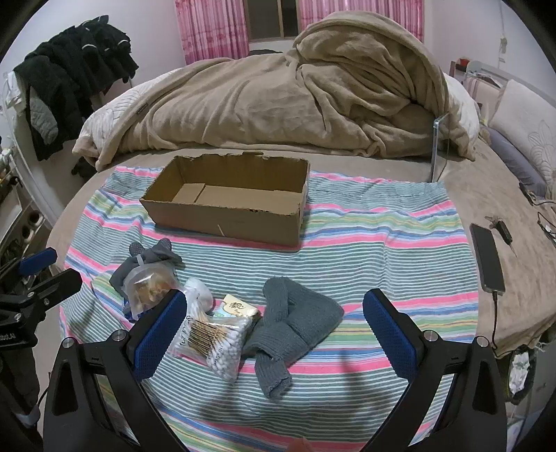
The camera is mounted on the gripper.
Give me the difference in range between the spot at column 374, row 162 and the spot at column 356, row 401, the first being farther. 346 millimeters
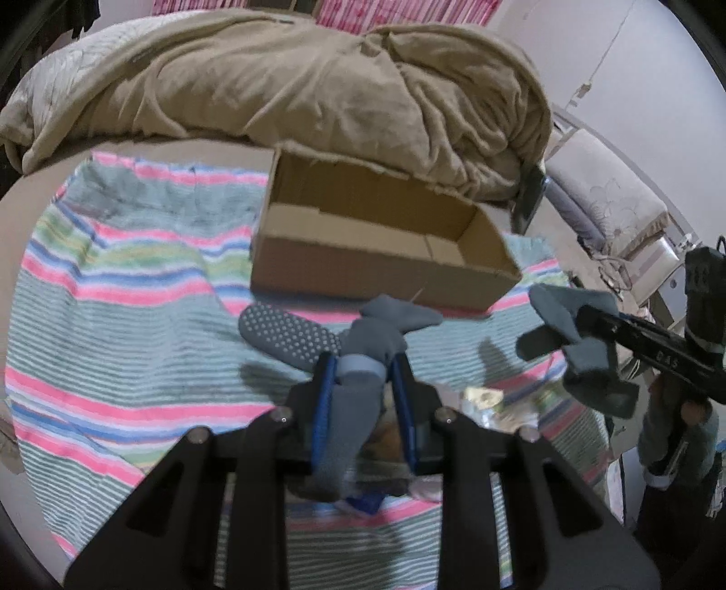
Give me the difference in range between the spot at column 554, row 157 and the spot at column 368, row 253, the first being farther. 965 millimeters
